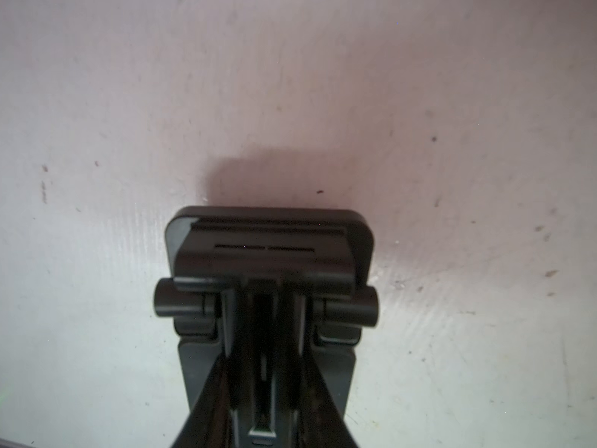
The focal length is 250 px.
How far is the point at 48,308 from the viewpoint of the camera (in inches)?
5.01

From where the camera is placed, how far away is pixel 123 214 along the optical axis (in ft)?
0.350

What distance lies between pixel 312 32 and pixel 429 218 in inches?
3.03

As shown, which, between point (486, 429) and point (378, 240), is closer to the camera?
point (378, 240)

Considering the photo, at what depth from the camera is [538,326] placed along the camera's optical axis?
0.126 m

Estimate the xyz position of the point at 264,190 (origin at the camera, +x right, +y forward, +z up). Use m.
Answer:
(-0.015, 0.103, 0.013)

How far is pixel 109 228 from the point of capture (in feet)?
0.358

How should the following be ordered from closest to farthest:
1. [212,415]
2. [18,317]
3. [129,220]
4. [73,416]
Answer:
[212,415]
[129,220]
[18,317]
[73,416]

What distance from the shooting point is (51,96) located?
0.088 meters

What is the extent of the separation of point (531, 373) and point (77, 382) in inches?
10.12

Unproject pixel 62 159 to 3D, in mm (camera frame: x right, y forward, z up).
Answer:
(-102, 97, 26)

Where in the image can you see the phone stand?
(271,249)

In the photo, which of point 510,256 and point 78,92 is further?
point 510,256

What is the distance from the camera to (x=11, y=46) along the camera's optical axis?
8.2 cm

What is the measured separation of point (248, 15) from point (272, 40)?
0.011 m

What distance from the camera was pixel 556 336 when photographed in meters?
0.127

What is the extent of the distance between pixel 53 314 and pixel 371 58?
0.644 feet

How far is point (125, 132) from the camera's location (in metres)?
0.094
